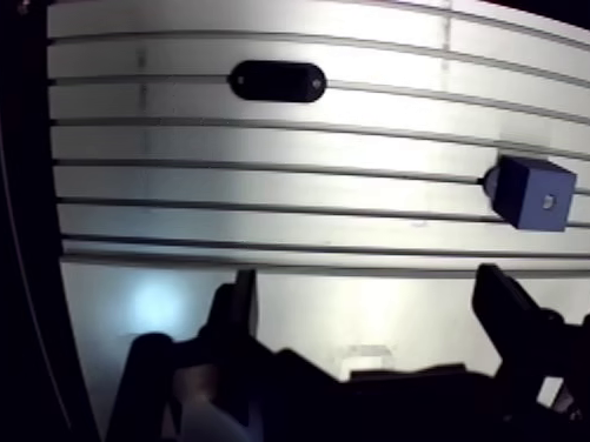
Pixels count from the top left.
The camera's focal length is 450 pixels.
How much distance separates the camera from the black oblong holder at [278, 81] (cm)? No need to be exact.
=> approximately 47 cm
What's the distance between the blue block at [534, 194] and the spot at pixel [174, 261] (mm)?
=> approximately 441 mm
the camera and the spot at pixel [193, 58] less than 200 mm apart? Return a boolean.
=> false
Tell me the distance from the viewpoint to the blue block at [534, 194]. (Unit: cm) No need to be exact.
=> approximately 47 cm
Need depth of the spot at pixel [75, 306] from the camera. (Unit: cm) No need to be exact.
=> approximately 56 cm
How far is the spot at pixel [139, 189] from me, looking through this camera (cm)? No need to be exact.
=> approximately 52 cm
